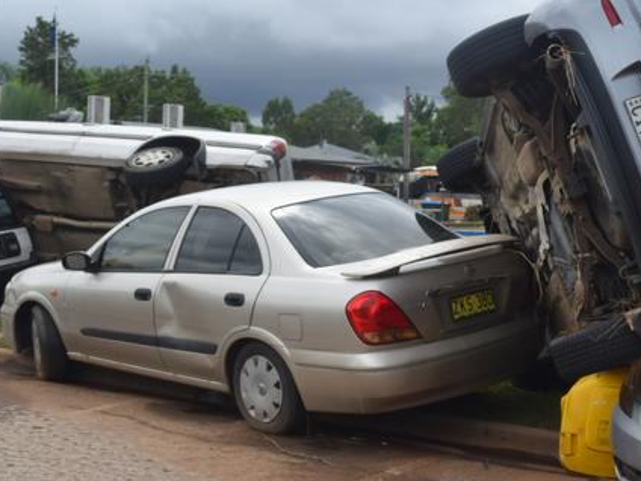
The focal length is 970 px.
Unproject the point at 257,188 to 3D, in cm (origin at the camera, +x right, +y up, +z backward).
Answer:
(-42, 35, -658)

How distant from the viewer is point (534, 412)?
5811 mm

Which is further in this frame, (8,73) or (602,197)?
(8,73)

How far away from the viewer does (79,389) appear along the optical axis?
24.1 feet

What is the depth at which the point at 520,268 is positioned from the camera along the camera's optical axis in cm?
575

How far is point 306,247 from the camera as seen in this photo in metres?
5.67

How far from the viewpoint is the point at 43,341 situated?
7.43 metres

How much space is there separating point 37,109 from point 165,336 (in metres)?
19.2

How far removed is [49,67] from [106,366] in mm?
58398

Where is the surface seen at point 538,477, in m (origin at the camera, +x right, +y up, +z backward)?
(1.12, -1.22, -4.93)

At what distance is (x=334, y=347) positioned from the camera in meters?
5.18

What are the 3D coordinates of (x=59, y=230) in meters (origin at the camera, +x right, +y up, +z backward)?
(-2.77, 0.11, -10.45)

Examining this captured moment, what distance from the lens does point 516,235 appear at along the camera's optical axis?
6.01m

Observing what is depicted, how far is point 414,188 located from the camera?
37.0 metres

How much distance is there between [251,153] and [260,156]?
0.36ft

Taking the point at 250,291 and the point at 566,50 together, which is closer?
the point at 566,50

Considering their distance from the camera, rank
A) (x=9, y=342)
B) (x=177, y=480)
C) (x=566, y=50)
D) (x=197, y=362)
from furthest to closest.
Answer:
(x=9, y=342) → (x=197, y=362) → (x=177, y=480) → (x=566, y=50)

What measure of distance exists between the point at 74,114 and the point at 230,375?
6.68 m

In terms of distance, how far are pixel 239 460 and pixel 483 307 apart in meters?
1.61

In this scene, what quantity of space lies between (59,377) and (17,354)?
0.59 meters

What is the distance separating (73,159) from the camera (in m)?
9.90

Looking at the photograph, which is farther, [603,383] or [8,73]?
[8,73]

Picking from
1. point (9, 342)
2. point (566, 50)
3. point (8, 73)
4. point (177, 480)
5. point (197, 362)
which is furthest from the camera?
point (8, 73)
